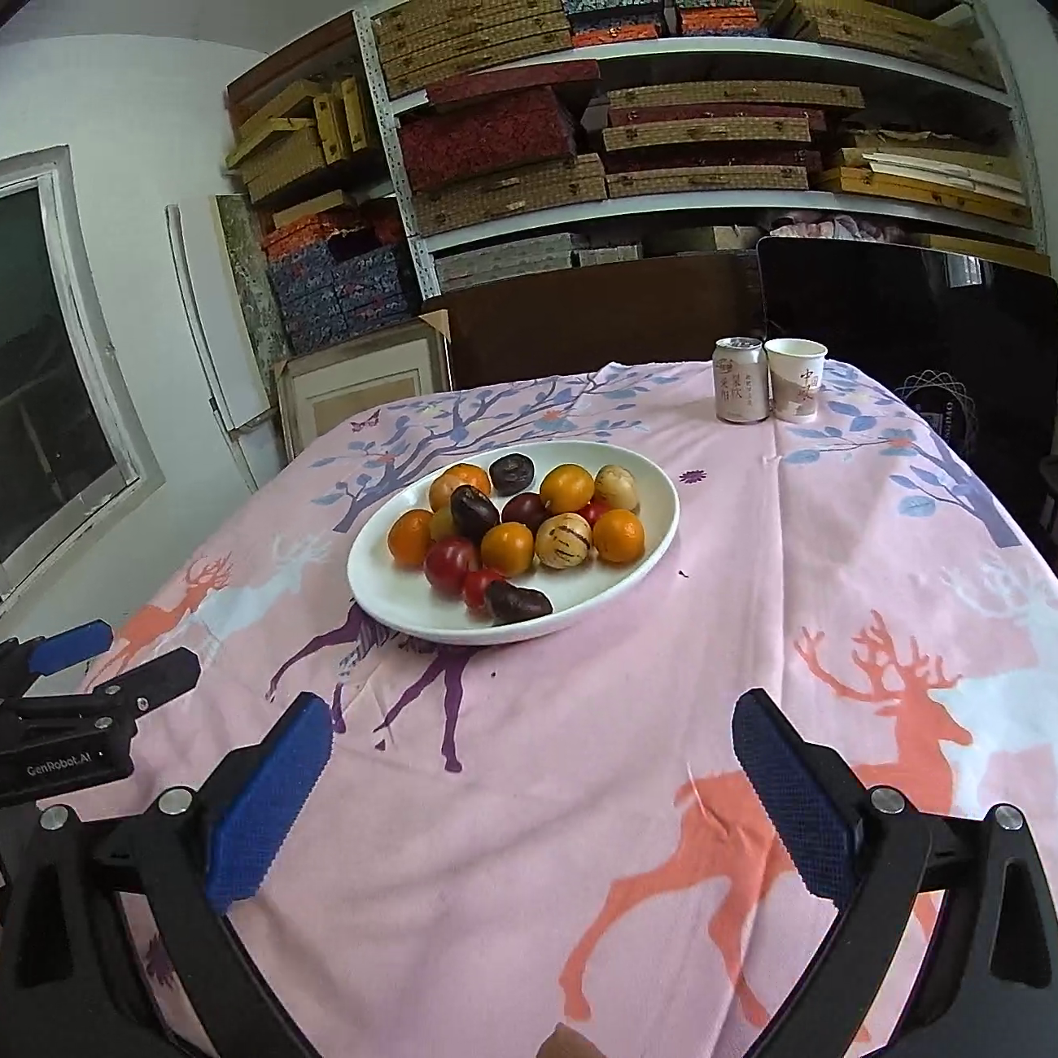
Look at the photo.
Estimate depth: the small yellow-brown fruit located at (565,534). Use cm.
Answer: approximately 33.5 cm
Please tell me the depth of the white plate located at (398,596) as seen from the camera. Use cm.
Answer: approximately 36.4 cm
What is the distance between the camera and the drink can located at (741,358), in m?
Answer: approximately 0.481 m
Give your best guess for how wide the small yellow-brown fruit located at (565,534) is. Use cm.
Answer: approximately 3.8 cm
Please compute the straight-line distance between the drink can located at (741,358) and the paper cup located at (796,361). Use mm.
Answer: approximately 61 mm
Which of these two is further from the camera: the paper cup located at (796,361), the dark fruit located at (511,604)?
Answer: the paper cup
